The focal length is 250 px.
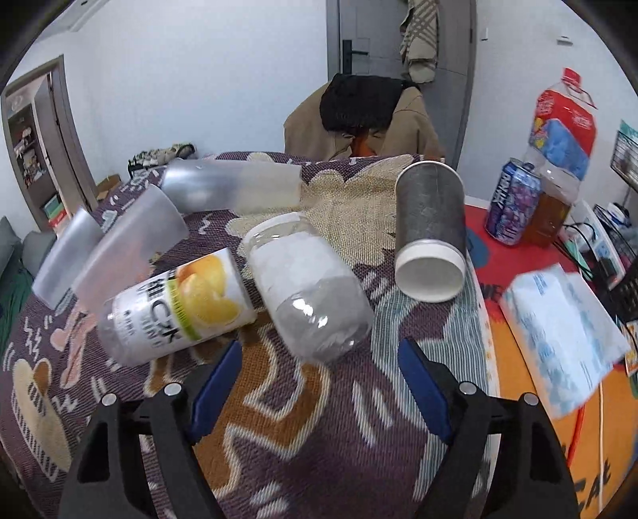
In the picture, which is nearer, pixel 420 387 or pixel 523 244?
pixel 420 387

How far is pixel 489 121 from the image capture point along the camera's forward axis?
2.910 feet

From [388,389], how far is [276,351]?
0.296 feet

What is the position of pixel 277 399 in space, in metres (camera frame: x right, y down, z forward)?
(-0.029, 0.090, 0.156)

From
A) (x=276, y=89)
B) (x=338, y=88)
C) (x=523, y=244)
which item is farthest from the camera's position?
(x=276, y=89)

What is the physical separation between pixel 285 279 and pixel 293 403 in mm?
87

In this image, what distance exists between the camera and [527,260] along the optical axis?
248 millimetres

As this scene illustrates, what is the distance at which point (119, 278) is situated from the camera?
0.660ft

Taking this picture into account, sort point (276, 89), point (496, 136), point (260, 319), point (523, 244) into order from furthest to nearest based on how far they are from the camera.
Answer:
point (276, 89)
point (496, 136)
point (523, 244)
point (260, 319)

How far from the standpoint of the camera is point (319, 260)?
0.520ft

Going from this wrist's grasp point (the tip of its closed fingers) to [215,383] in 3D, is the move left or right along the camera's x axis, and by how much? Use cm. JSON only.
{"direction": "left", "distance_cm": 4.1}

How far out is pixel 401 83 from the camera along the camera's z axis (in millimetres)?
549

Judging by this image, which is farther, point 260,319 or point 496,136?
point 496,136

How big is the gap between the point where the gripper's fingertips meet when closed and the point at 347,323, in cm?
2.4

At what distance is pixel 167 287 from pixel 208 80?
5.801ft

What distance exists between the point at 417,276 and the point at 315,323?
0.328 feet

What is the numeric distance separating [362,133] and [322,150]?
16.9cm

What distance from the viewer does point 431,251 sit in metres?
0.169

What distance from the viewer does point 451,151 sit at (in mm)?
1322

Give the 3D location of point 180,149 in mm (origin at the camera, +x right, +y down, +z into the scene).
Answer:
(-1005, -900, 1400)

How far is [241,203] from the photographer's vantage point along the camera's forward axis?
31.0 centimetres

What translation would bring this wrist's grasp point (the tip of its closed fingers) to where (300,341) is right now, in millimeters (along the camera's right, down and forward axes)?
(-12, 4, 14)

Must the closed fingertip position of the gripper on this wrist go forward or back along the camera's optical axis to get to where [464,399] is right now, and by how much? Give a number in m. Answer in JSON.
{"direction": "back", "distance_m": 0.069}

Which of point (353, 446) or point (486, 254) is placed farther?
point (486, 254)

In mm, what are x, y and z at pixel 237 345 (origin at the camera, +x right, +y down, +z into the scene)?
(-39, 35, 109)

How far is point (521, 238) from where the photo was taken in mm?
258

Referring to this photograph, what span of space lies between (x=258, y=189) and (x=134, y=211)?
0.163 meters
